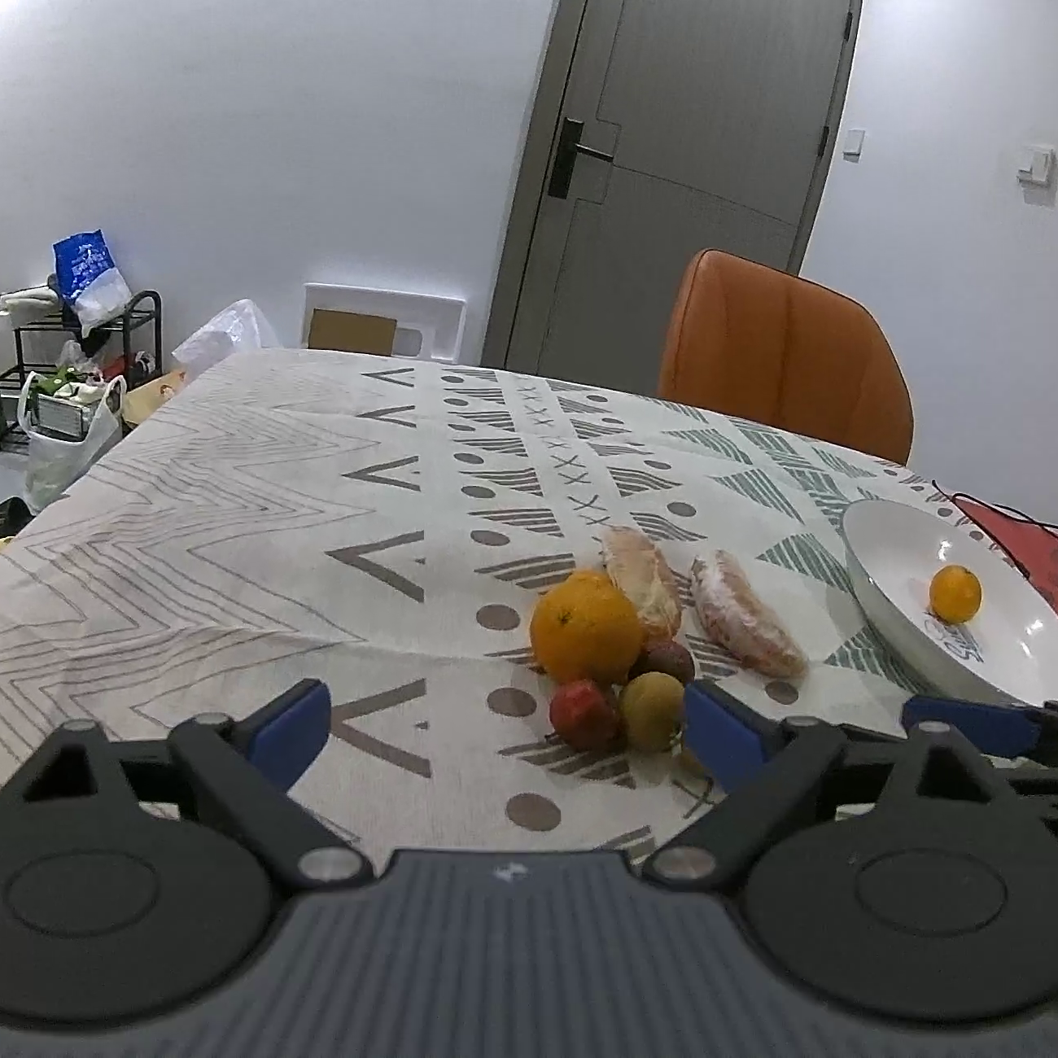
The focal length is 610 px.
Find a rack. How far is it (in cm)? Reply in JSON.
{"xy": [146, 306], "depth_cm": 145.4}
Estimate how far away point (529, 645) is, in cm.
24.0
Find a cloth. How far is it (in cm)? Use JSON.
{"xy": [363, 523], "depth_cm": 27.8}
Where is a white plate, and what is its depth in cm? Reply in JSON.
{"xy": [1014, 652], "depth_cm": 29.4}
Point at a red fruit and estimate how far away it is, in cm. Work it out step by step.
Pixel: (585, 718)
Edges: (552, 723), (615, 709)
Apparent size = √((615 - 552)² + (723 - 709)²) = 65 px
Real size ≈ 2.2 cm
Distance from the camera = focal length · real size / apparent size = 610 · 2.2 / 65 = 20.6 cm
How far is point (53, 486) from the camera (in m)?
1.27
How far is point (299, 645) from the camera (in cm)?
21.0
